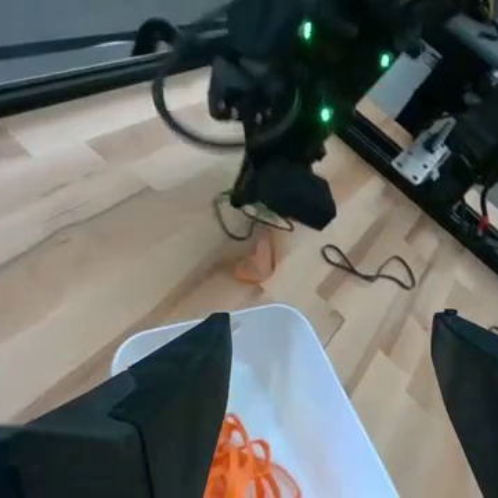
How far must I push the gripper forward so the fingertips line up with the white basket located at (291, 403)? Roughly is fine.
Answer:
About 7 inches.
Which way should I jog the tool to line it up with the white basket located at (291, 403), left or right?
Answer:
Left.
